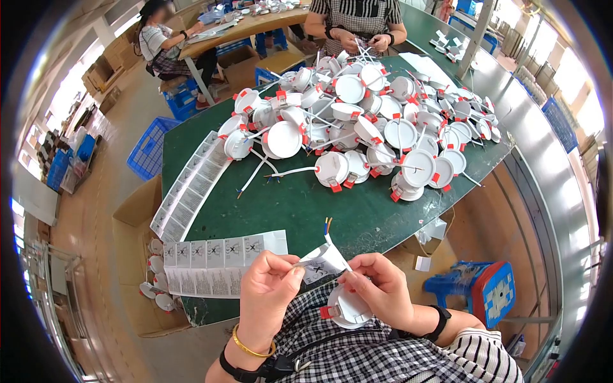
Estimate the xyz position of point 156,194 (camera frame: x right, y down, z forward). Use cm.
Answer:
(-55.9, 0.8, 53.5)

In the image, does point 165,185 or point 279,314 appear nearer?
point 279,314

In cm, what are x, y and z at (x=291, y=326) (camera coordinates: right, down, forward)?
(-5.4, 32.3, 39.1)

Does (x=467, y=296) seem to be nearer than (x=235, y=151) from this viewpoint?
No

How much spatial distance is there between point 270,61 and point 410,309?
149.4 centimetres

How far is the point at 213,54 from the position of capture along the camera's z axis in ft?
3.950

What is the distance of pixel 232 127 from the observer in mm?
400

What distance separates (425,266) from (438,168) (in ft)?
3.016

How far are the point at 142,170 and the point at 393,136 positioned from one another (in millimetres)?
1710

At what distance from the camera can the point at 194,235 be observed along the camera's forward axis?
1.197ft

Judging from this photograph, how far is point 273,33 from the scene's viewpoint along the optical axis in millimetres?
1840

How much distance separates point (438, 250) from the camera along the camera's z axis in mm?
1045

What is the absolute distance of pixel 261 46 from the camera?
180.0 cm

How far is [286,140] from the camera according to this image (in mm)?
375

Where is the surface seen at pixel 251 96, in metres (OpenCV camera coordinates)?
(-0.149, -0.229, 0.414)

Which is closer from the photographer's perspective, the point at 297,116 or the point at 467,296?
the point at 297,116

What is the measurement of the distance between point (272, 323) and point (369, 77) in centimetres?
51.9

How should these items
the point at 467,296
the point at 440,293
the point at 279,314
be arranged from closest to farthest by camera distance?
1. the point at 279,314
2. the point at 467,296
3. the point at 440,293

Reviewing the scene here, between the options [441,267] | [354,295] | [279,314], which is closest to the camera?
[279,314]

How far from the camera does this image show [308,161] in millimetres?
422

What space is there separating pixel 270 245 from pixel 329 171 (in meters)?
0.178

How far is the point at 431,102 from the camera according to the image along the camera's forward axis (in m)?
0.459

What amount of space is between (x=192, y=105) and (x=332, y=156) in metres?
1.605
